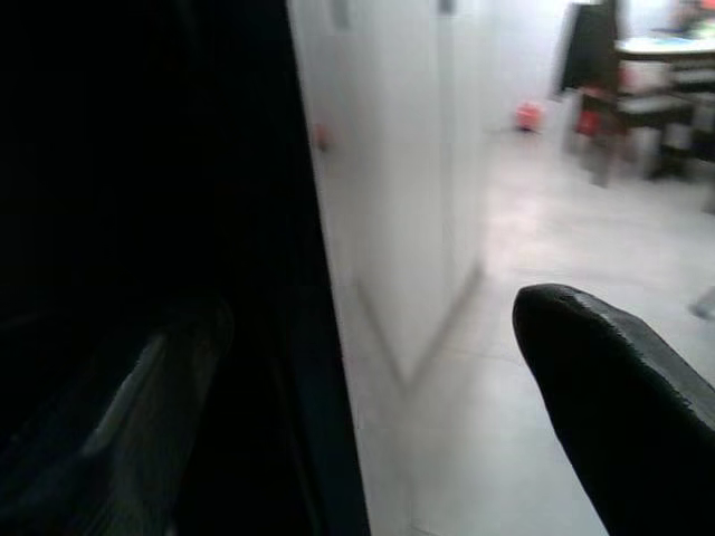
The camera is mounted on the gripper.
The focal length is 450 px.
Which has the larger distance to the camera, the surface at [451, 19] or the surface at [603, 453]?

surface at [451, 19]

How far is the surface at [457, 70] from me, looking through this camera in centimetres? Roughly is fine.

94

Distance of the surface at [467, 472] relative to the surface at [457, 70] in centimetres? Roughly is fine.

81

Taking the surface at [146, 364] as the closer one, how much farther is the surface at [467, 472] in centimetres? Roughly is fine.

82

